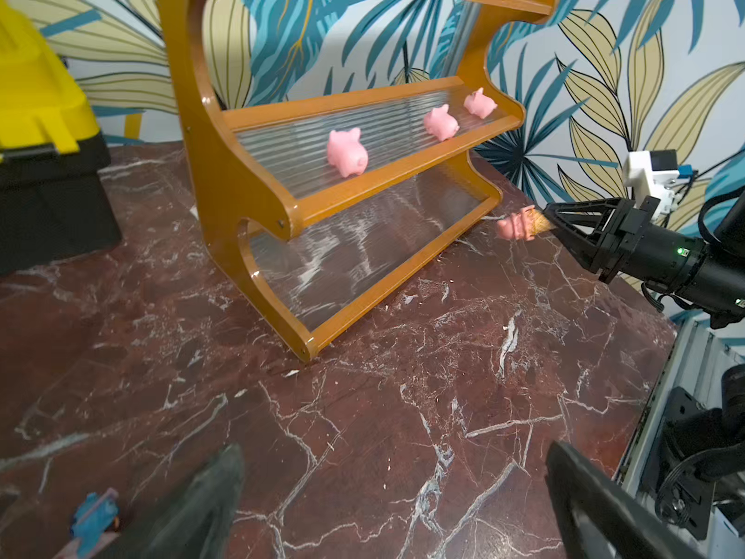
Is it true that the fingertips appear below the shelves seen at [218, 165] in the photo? yes
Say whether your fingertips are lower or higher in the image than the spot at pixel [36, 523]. higher
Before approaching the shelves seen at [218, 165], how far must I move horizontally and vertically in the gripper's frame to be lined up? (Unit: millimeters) 146 mm to the left, then 49 mm up
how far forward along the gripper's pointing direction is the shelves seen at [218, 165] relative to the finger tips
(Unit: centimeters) 21.0 cm
